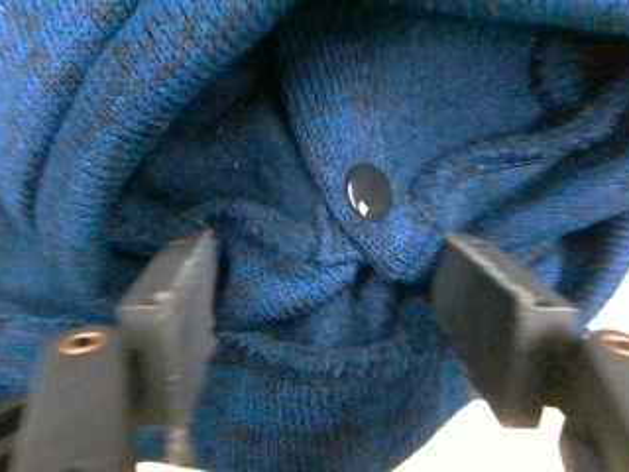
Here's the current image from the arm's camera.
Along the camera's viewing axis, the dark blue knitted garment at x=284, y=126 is 0.09 m out.
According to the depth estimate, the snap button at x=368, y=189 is 0.09 m from the camera.
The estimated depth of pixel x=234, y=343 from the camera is 0.09 m.
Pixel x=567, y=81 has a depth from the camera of 0.09 m.
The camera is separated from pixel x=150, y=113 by 0.07 m.
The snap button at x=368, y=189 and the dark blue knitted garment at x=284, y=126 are 0.02 m apart.
